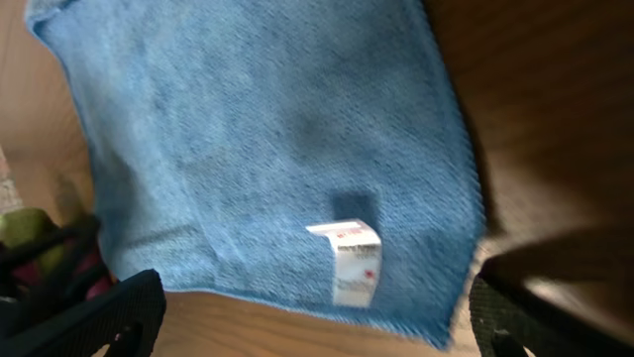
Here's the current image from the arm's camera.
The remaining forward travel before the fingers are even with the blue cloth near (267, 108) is 2.2 inches.
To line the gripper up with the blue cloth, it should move 0.7 inches to the left and 1.7 inches up.
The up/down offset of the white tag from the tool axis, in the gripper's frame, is 0.1 inches up.
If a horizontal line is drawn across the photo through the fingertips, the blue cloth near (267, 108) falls above it.
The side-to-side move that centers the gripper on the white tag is 0.6 inches to the right.
